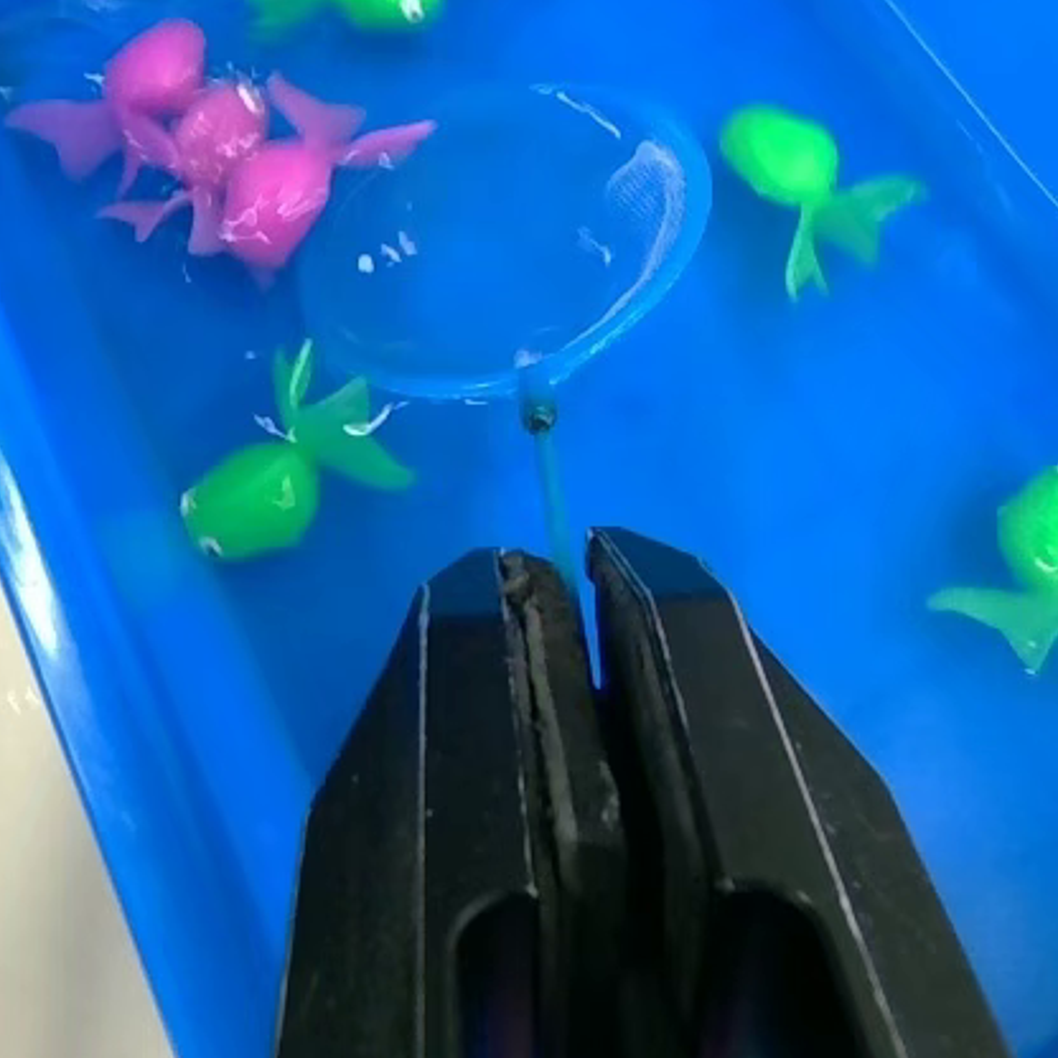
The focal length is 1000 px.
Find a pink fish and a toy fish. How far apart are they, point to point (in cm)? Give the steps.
Pink fish: pixel (158, 72), depth ≈ 18.2 cm
Toy fish: pixel (253, 504), depth ≈ 15.6 cm
Gap in the image plane ≈ 8.3 cm
Depth gap = 18.2 - 15.6 = 2.6 cm
Total distance = √(gap in the image plane² + depth gap²) = √(8.3² + 2.6²) = 8.7 cm
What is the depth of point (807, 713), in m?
0.067
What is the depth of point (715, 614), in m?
0.074
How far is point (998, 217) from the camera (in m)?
0.185
